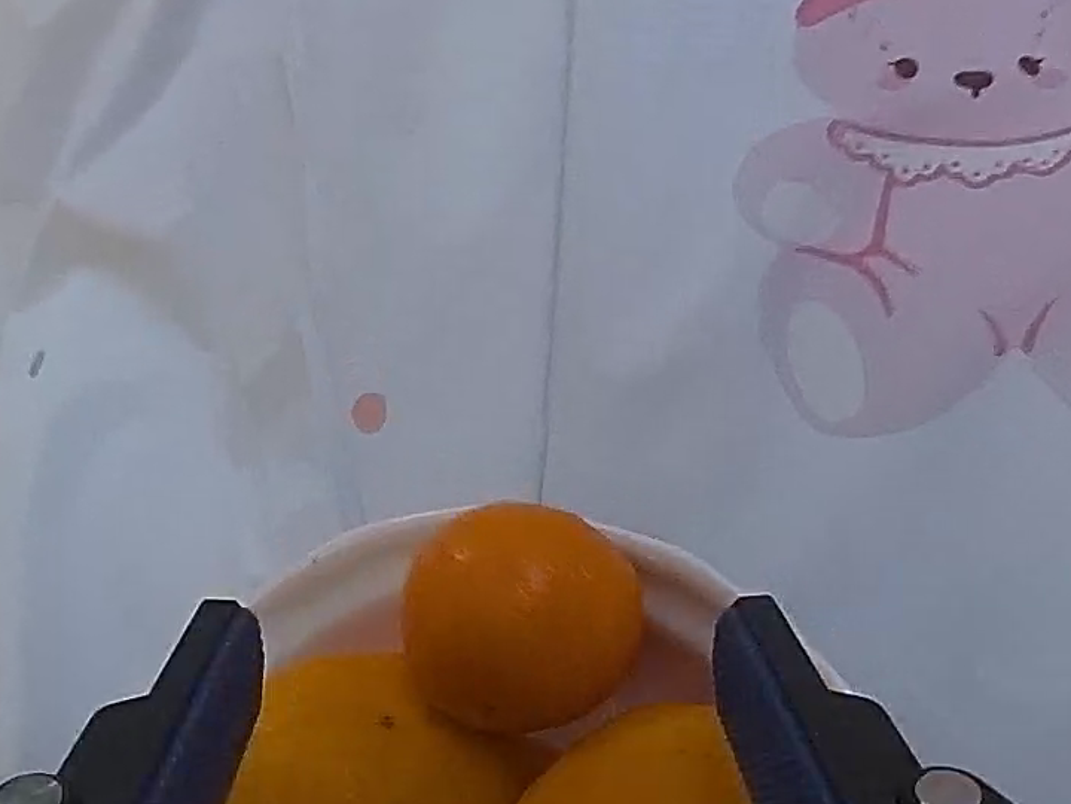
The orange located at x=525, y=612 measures 42 millimeters across.
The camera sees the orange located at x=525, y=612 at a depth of 147 millimeters.
